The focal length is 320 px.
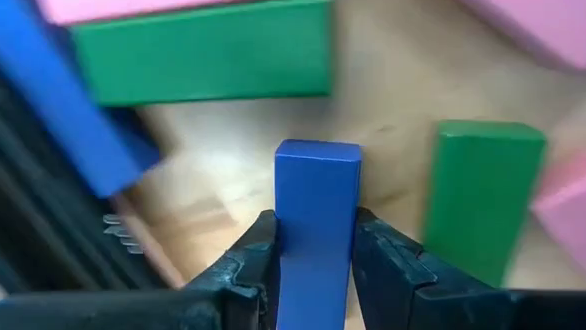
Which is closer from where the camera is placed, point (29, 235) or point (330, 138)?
point (330, 138)

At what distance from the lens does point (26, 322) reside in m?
0.035

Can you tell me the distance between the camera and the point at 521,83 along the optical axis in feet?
0.275

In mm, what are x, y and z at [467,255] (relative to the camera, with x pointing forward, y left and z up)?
(90, -49, -25)

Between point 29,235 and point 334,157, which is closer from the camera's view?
point 334,157

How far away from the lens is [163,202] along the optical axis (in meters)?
0.127

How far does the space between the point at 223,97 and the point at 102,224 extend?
7.1 cm

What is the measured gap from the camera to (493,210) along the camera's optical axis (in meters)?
0.084

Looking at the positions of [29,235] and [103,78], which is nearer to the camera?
[103,78]

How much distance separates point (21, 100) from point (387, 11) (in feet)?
0.390

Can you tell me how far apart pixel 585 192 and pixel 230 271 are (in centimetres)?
8.5

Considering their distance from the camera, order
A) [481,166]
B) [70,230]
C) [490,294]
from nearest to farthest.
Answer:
1. [490,294]
2. [481,166]
3. [70,230]

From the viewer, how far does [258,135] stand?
4.22 inches

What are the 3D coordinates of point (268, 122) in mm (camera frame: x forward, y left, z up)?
(105, 8, 14)

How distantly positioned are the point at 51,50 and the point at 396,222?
0.121 m

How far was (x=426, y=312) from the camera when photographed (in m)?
0.056

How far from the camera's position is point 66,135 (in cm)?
10.9

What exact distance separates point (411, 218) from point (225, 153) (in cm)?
6.6

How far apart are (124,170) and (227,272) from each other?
0.065m

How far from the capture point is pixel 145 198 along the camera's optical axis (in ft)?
0.421

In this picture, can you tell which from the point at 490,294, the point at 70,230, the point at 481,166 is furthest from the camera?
the point at 70,230

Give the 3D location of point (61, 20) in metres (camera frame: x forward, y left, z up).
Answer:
(0.091, 0.066, 0.041)

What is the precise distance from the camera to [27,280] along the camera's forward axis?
0.472 ft
